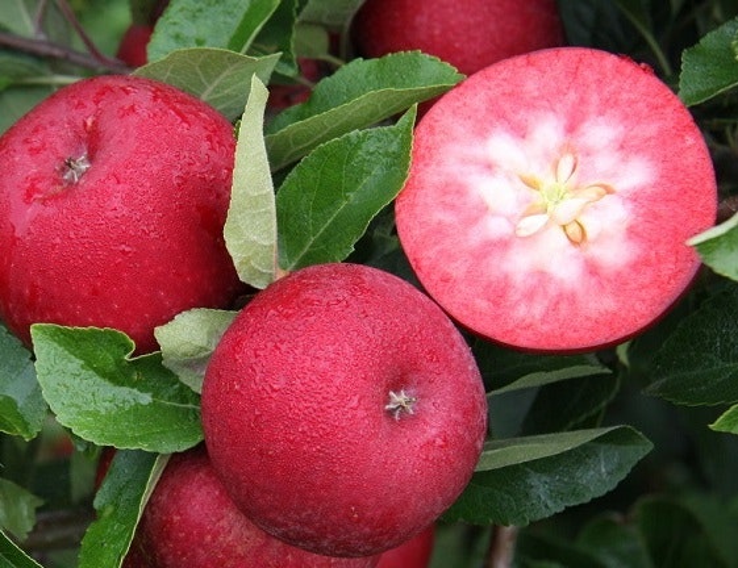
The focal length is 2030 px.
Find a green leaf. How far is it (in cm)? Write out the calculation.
Pixel: (253, 200)
Opposite edges: (253, 79), (253, 284)
Span in the image = 284 − 79 = 205 px
Physical span ≈ 5.0 cm
Distance from the camera = focal length × physical span / span in the image = 2030 × 5.0 / 205 = 49.5 cm
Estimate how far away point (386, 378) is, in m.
0.473
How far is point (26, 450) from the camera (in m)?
0.664
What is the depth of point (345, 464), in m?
0.468
